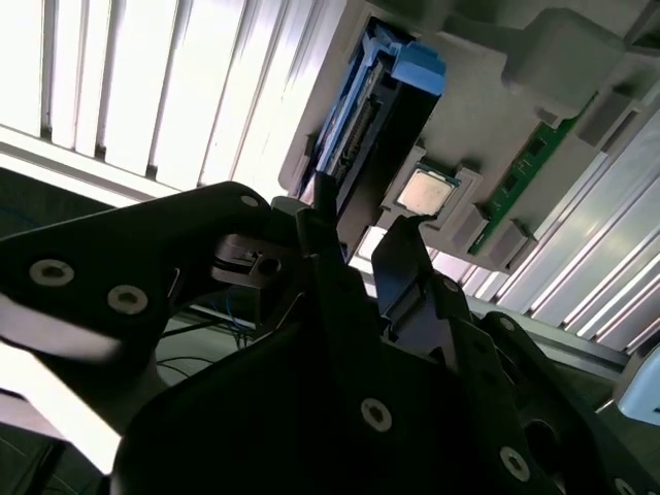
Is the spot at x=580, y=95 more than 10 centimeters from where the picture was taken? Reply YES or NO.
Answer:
YES
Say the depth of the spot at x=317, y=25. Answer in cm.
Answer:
25.8
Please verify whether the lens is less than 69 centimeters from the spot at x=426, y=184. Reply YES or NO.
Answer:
YES
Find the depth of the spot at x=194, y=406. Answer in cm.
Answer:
6.2
